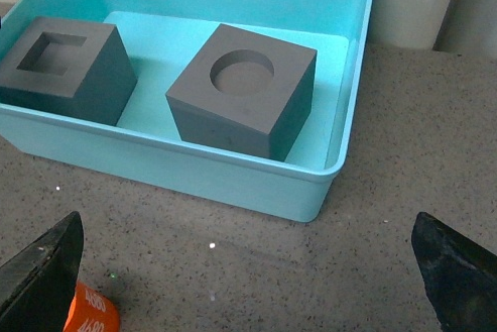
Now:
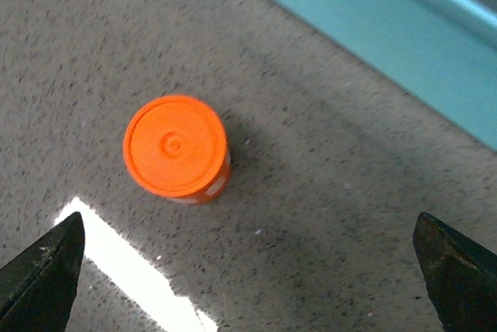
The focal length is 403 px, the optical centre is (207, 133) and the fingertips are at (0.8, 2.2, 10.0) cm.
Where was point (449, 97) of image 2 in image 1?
[258, 201]
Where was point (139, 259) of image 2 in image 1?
out of view
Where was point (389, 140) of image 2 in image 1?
[231, 245]
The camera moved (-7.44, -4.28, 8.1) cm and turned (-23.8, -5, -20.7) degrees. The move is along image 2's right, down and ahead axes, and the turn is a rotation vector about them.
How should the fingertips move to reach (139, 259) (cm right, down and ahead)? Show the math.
Same point in image 1: out of view, so can't triangulate
Depth ~ 24.2 cm
Right of the camera = (x - centre x) * depth / focal length = (139 - 207) * 24.2 / 403 = -4.1 cm
Down from the camera = (y - centre y) * depth / focal length = (259 - 133) * 24.2 / 403 = 7.6 cm
Offset = (right, down, depth) - fingertips = (-4.1, 7.6, 24.2) - (0.8, 2.2, 10.0) = (-4.9, 5.4, 14.2) cm
If I closed now, would that point be between the fingertips? no
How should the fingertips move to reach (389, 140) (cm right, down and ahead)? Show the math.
Same point in image 1: (231, 245)
Lens distortion: small
With the camera's turn undone = (231, 245) rotated by (23.8, 5, 20.7) degrees = (255, 86)
Shift in x = 255 - 389 = -134 px
Pixels from centre = 255 - 207 = 48 px
Depth = (focal length * move right - pixels from centre * move ahead) / shift = (403 * (-7.44) - 48 * 8.1) / (-134) = (-2998.32 - 388.8) / (-134) = -3387.12 / (-134) = 25.3 cm
Right of the camera = (x - centre x) * depth / focal length = (389 - 207) * 25.3 / 403 = 11.4 cm
Down from the camera = (y - centre y) * depth / focal length = (140 - 133) * 25.3 / 403 = 0.4 cm
Offset = (right, down, depth) - fingertips = (11.4, 0.4, 25.3) - (0.8, 2.2, 10.0) = (10.6, -1.8, 15.3) cm
If I closed now, would that point be between the fingertips? no
